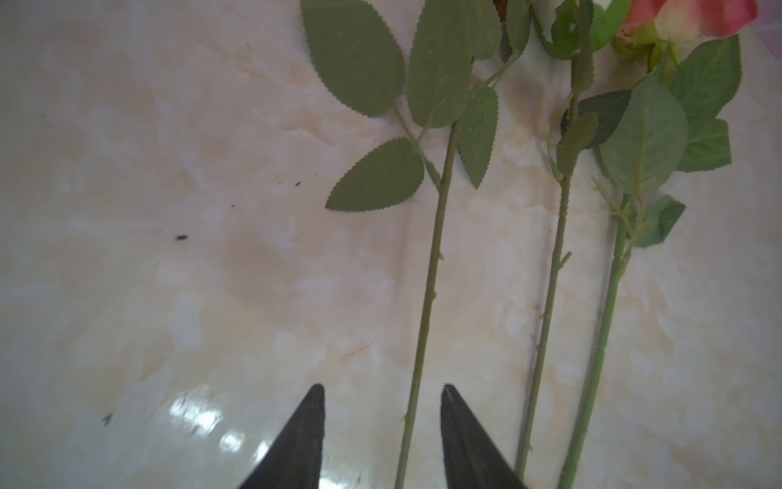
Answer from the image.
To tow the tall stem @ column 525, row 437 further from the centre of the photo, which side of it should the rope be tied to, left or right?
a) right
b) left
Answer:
a
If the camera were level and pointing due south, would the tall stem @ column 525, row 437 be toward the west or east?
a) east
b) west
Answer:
b
